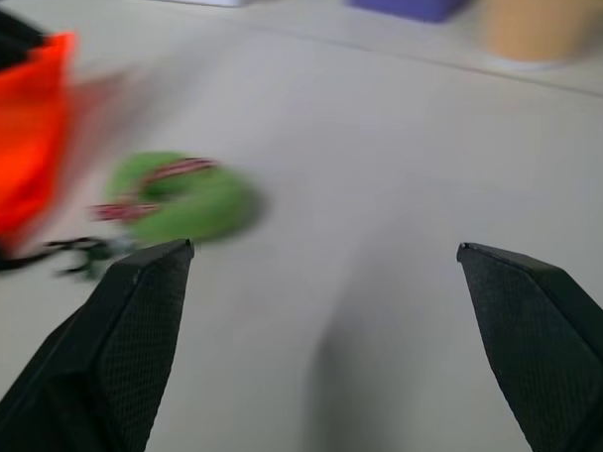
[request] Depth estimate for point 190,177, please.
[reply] About 18.5 cm.
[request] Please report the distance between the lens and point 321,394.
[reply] Looks like 12.8 cm.
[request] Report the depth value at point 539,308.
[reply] About 7.0 cm from the camera.
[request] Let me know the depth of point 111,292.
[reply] Roughly 6.7 cm from the viewpoint.
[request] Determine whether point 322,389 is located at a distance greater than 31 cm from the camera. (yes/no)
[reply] No
